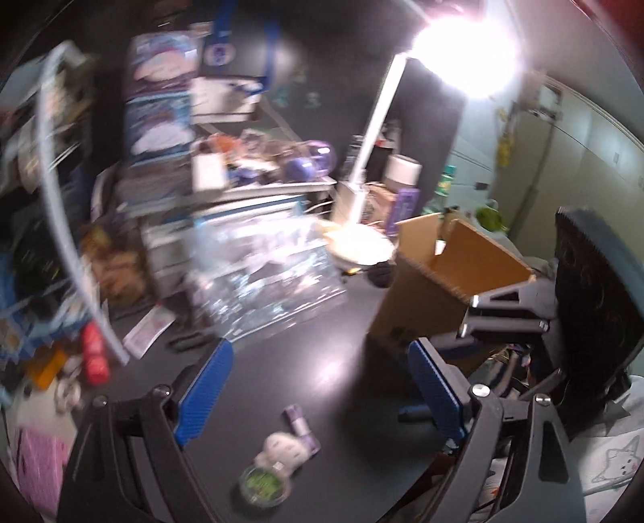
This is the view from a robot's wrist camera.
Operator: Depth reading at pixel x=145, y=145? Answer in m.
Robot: around 0.209 meters
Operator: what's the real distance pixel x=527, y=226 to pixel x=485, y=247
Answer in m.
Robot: around 2.538 meters
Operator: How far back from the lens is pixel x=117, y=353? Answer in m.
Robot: around 0.216 meters
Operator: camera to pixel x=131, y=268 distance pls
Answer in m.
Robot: around 0.271 meters
